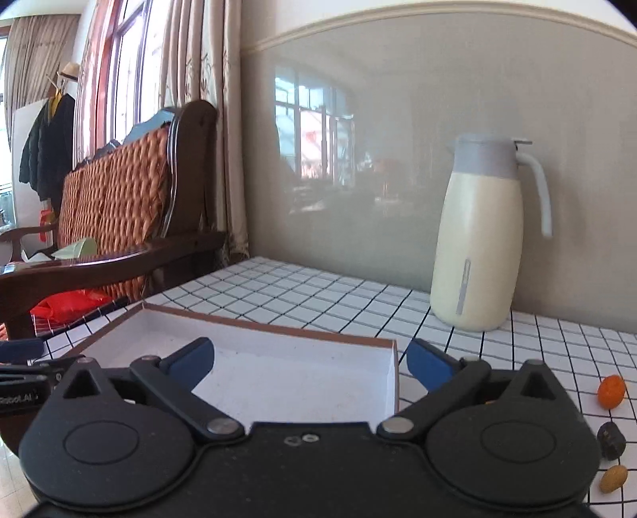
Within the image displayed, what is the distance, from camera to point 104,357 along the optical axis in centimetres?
28.7

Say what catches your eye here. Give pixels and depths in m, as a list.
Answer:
- checked tablecloth [319,295]: 0.510 m
- cream jug [478,243]: 0.343 m

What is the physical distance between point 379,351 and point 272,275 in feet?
1.133

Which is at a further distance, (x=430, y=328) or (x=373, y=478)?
(x=430, y=328)

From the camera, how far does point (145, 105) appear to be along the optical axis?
1.167 m

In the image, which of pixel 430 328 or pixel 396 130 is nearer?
pixel 430 328

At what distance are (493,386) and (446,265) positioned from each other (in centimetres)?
34.2

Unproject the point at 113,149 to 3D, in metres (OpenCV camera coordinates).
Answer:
(-0.792, -0.488, 0.927)

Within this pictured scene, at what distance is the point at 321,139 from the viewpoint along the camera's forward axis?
0.586m

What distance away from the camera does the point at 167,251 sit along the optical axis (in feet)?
1.865

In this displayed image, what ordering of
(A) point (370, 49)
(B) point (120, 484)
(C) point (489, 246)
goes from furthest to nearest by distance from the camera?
(A) point (370, 49) → (C) point (489, 246) → (B) point (120, 484)

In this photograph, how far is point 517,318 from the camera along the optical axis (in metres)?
0.399

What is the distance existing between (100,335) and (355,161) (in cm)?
52.6

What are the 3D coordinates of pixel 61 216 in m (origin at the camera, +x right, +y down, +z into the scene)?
(-1.569, -0.342, 1.353)

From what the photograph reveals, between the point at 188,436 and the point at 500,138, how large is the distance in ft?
1.387

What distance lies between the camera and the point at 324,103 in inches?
21.92

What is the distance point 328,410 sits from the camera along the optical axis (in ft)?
0.836

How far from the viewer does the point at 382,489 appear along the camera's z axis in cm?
3.9
